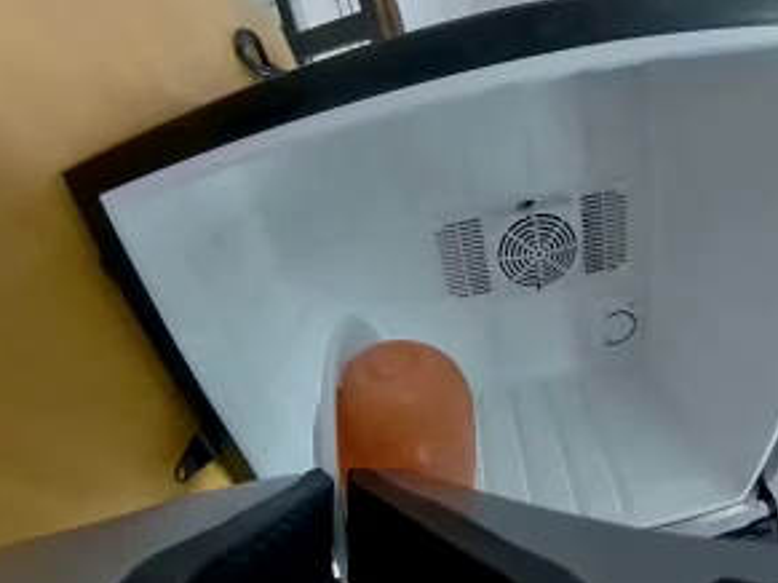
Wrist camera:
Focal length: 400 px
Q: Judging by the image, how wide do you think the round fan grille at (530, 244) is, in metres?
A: Roughly 0.080 m.
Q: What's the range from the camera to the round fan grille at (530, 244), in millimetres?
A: Roughly 388 mm.
